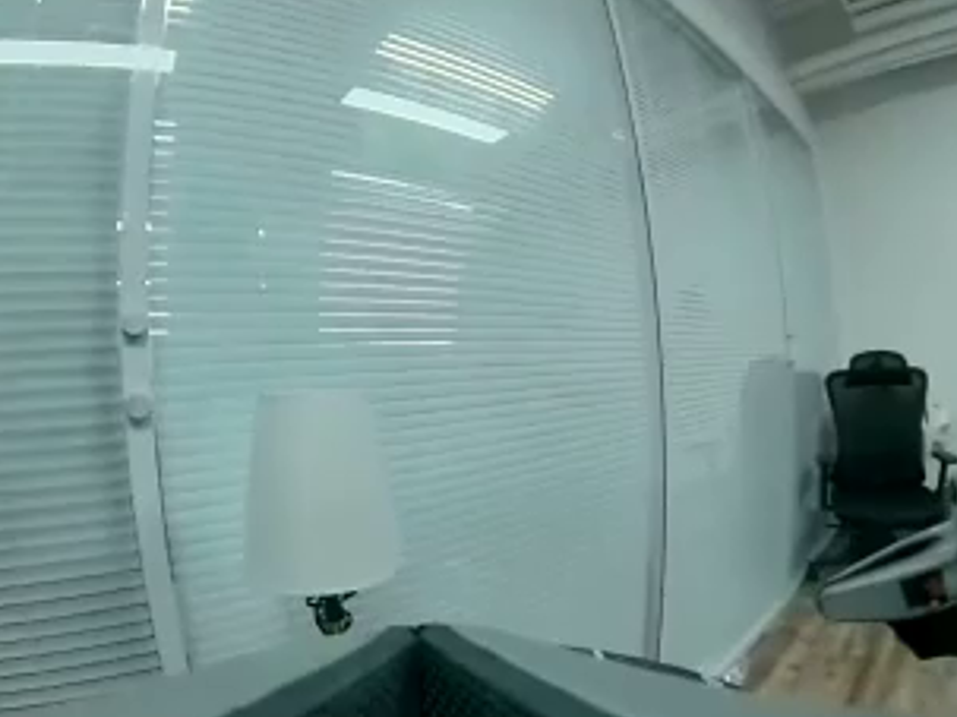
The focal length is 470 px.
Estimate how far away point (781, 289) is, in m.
1.677
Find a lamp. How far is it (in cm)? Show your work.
Position in the image: (317, 510)
Endpoints: (247, 511), (393, 511)
Span in pixels = 393 - 247 = 146 px
Real span ~ 12.8 cm
Distance = focal length * real span / span in pixels = 470 * 12.8 / 146 = 41.2 cm
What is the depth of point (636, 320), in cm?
104.3
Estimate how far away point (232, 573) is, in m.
0.566
